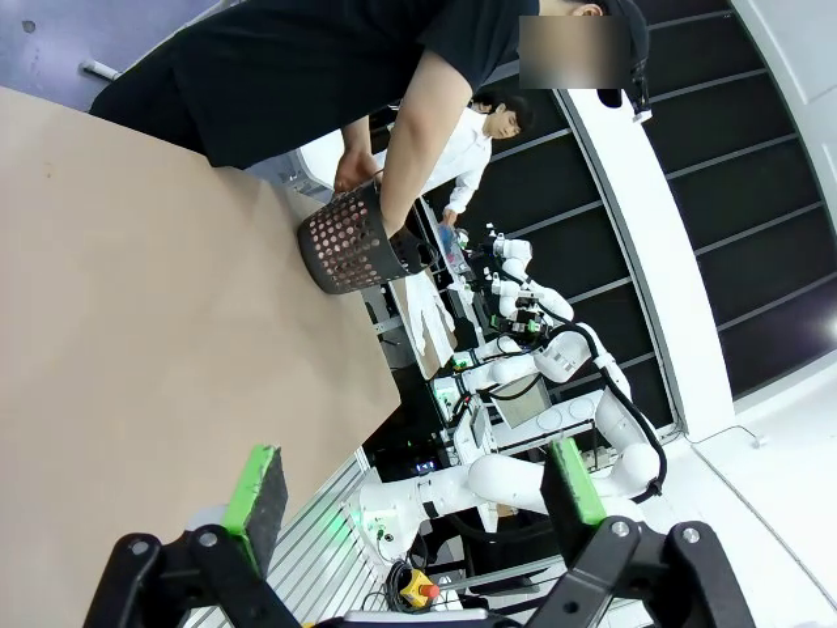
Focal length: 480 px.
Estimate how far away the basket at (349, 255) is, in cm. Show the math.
Physical span ≈ 20.8 cm
Edge pixels: (327, 204), (386, 281)
Span in pixels = √((386 − 327)² + (281 − 204)²) = 97 px
Distance from the camera = focal length × physical span / span in pixels = 480 × 20.8 / 97 = 102.9 cm
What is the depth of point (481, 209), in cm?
426.8
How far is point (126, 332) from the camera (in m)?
0.450
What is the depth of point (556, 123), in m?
3.896
